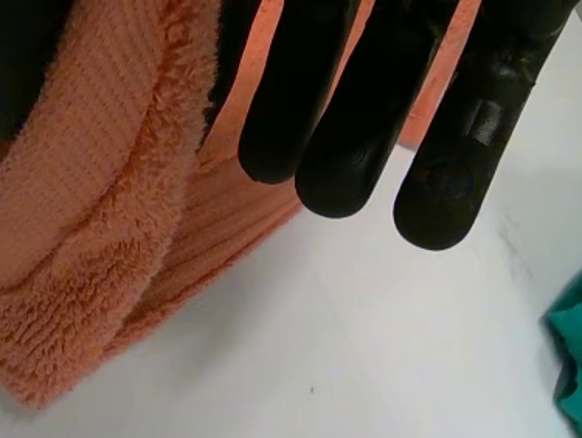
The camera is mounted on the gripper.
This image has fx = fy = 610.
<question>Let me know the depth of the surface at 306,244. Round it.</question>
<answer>It's 25 cm away.</answer>
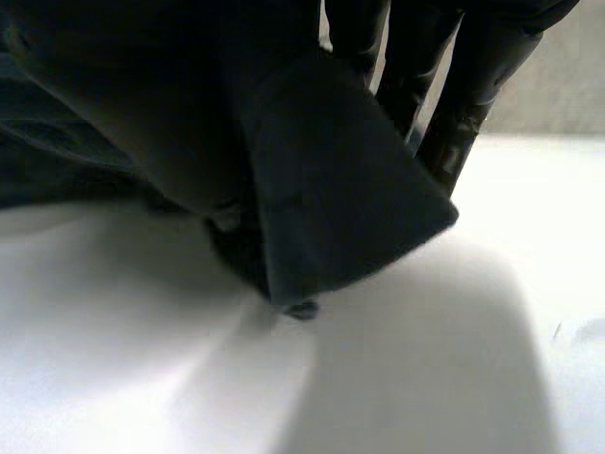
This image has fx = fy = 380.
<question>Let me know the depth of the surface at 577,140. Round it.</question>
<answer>It's 52 cm away.</answer>
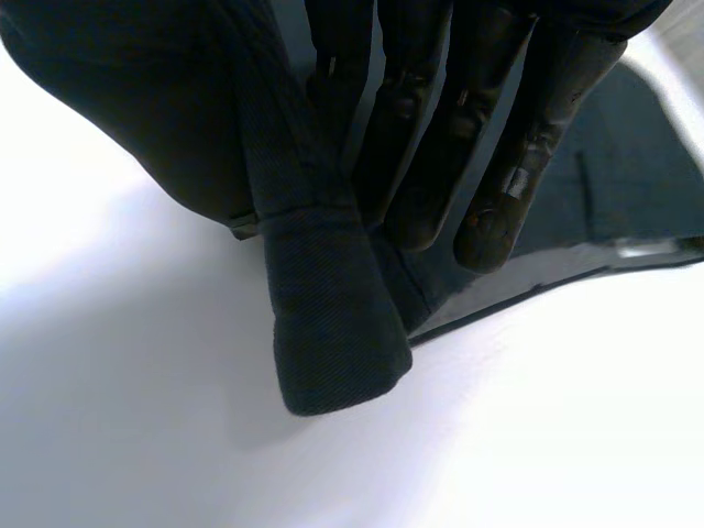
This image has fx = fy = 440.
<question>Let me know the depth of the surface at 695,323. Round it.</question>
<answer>It's 29 cm away.</answer>
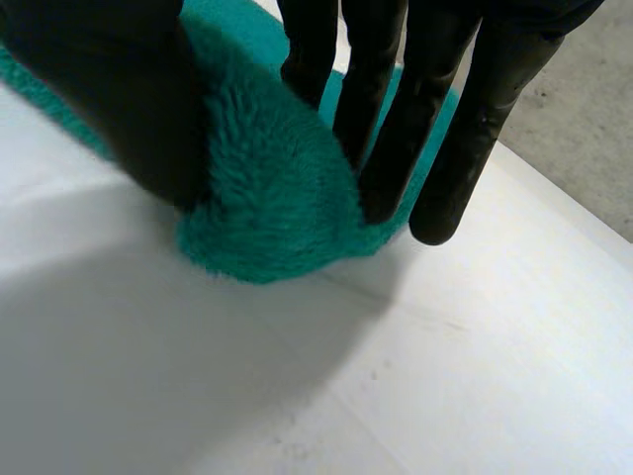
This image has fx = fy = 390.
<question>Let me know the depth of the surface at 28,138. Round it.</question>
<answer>It's 12 cm away.</answer>
